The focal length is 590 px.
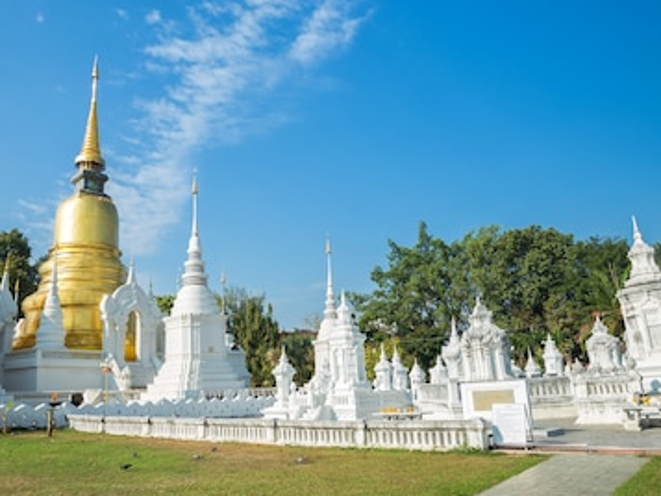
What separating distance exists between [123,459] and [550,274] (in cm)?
4047

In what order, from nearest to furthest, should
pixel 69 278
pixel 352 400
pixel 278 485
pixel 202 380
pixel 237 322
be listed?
pixel 278 485 < pixel 352 400 < pixel 202 380 < pixel 69 278 < pixel 237 322

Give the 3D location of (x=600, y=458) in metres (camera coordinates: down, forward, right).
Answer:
(3.65, 10.54, 4.67)

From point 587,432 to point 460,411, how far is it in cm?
472

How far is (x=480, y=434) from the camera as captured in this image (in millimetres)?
11918

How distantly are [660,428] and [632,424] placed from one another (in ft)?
2.50

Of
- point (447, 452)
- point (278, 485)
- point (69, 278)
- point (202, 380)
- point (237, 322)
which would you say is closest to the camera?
point (278, 485)

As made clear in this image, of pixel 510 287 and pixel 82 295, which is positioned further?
pixel 510 287

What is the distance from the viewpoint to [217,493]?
8.44 meters

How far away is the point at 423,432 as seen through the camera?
41.1 feet

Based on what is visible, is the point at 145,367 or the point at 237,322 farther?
the point at 237,322

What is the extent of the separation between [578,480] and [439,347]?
3778cm

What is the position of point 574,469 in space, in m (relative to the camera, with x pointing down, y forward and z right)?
(3.46, 9.47, 3.80)

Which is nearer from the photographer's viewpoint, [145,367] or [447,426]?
[447,426]

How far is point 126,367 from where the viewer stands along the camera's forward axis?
3069 centimetres

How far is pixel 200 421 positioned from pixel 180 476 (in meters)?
6.91

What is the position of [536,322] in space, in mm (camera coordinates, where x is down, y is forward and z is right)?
(5740, 45904, 15572)

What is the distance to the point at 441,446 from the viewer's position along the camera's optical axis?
40.2 feet

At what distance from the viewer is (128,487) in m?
9.16

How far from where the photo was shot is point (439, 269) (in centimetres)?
4799

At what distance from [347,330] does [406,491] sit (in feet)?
55.7

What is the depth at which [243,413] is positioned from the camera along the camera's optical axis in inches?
1058

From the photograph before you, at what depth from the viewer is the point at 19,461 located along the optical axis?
504 inches
